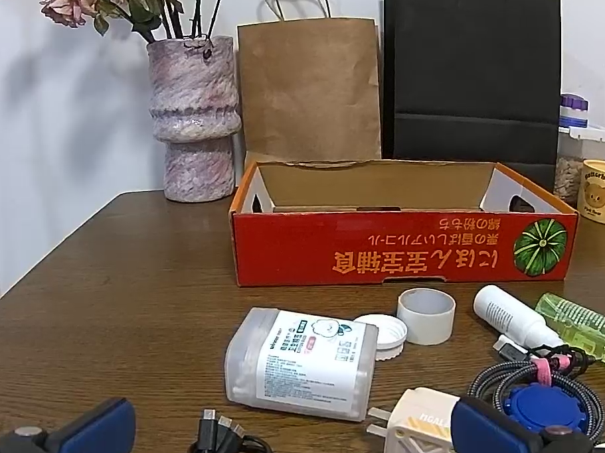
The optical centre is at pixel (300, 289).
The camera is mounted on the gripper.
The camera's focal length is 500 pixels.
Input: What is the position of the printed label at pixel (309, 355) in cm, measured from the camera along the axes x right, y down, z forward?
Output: (0.9, 4.3, 27.7)
